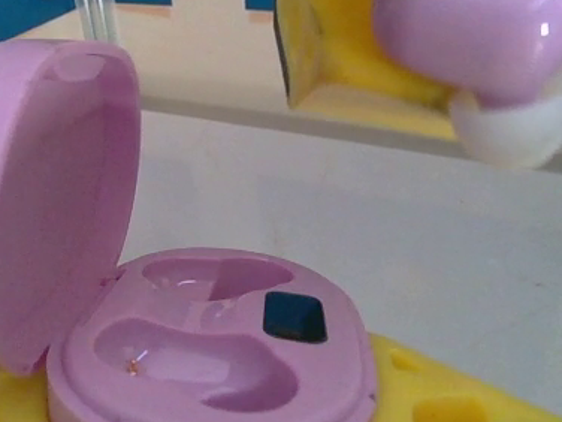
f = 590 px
Operator: Which object lies further away from the lens, the case at x=214, y=395 or the point at x=383, y=222?
a) the case at x=214, y=395 b) the point at x=383, y=222
Robot: b) the point at x=383, y=222
Operator: What's the distance to the earbud at x=479, y=23 from the camera position?
a) 0.034 m b) 0.059 m c) 0.019 m
Robot: b) 0.059 m
Operator: Depth estimate for the point at x=310, y=145, please.
a) 0.695 m b) 1.616 m c) 1.060 m
Robot: a) 0.695 m
Operator: The point at x=350, y=153: more than 0.85 m from the lens or not?
a) No b) Yes
Robot: a) No
Operator: Tell me the distance between the earbud at x=479, y=23 and the case at x=214, y=395.
a) 0.048 m b) 0.087 m c) 0.157 m d) 0.027 m
Robot: a) 0.048 m
